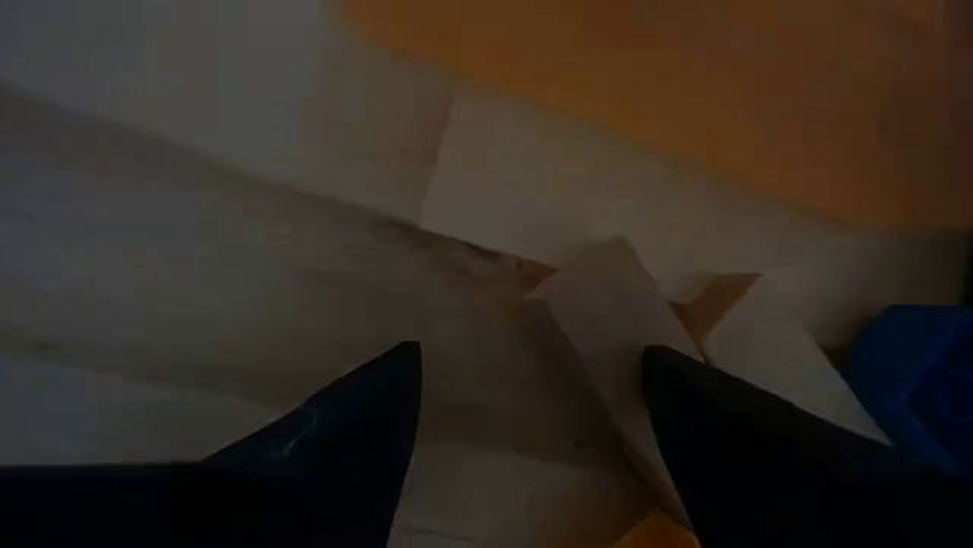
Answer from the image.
Taking error as where the robot ended minus where it should be, in image x increasing rightward: if it should be at the blue brick at column 919, row 366 but ended at the tan wooden block at column 610, row 328, is the error negative or positive?
Negative.
To help a person at the camera spot the blue brick at column 919, row 366, should I tell them it's right or left of the tan wooden block at column 610, row 328?
Right.
